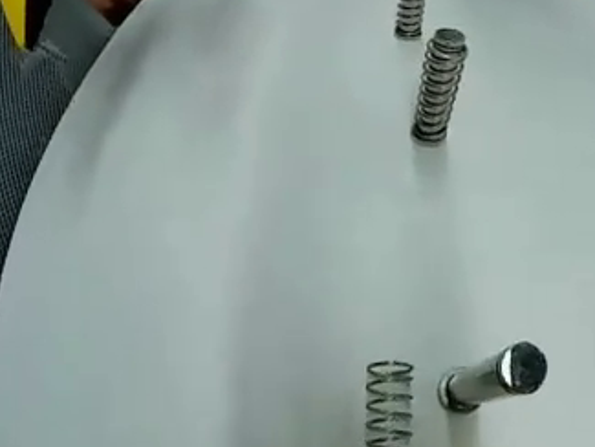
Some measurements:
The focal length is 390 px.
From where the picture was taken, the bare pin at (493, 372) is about 7.2cm away.
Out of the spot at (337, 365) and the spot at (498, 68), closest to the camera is the spot at (337, 365).
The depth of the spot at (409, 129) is 17.7cm.
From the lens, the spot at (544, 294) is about 12.8cm away.
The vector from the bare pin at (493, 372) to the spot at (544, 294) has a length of 7.8cm.
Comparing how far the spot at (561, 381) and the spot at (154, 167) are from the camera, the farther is the spot at (154, 167).
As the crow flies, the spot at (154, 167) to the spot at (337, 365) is 13.3cm.
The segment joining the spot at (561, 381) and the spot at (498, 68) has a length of 17.8cm.
